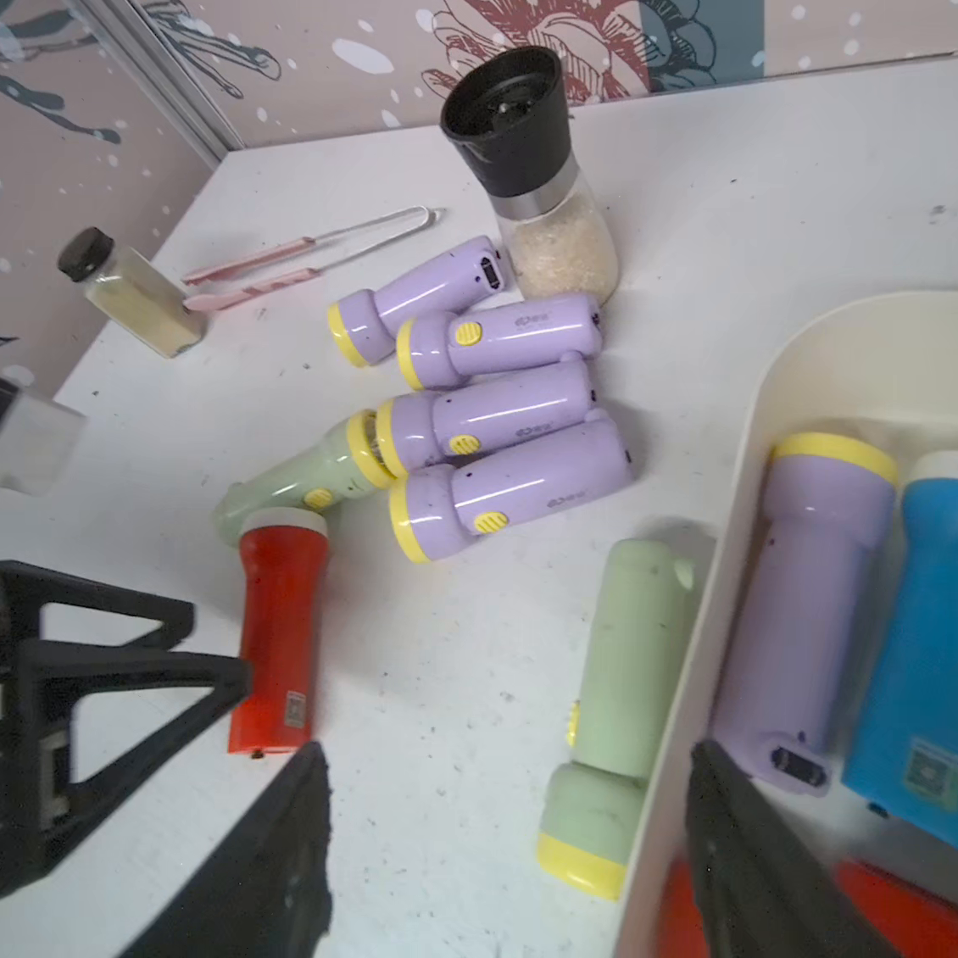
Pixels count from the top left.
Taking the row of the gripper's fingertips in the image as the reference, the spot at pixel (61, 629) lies above it.
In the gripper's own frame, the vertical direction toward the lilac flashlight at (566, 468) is down.
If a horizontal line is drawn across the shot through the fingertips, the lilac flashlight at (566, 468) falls above it.
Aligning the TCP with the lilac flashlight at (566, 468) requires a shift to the right.
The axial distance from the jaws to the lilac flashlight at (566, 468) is 0.180 metres.
